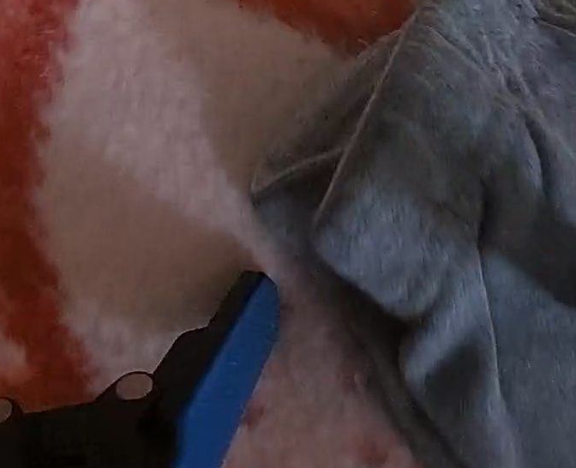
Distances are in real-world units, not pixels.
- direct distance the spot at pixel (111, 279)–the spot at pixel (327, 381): 6 cm
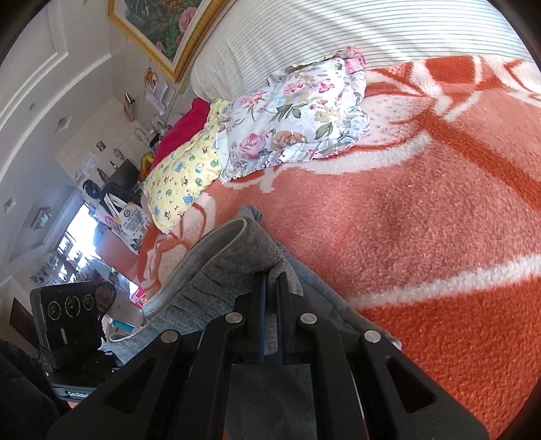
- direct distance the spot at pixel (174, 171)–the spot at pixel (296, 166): 45 cm
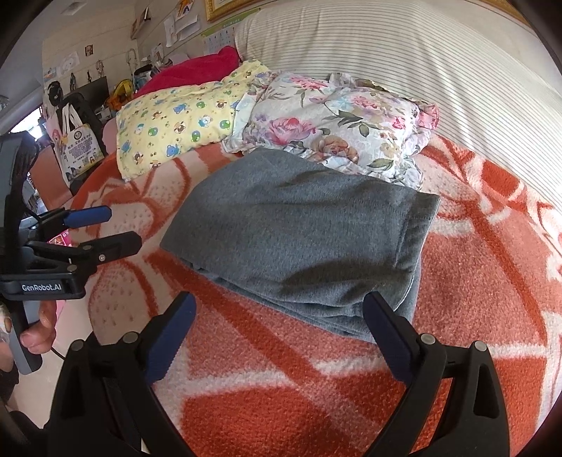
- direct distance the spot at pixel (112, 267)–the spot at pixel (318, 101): 53 cm
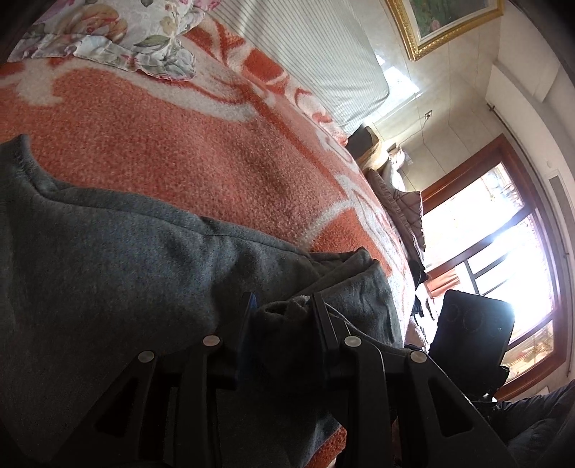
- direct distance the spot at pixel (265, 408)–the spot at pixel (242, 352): 7 cm
